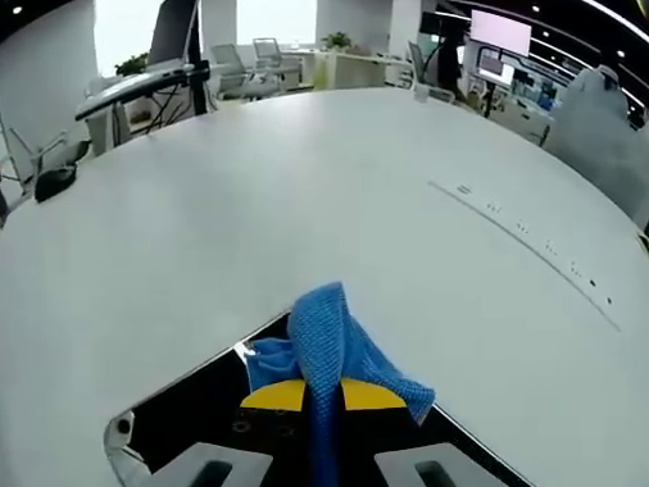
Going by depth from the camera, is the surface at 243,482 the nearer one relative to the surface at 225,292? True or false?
true
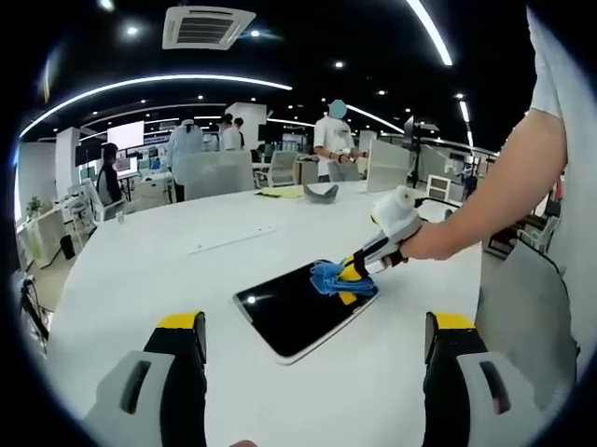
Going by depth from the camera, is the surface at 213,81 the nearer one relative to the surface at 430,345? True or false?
false
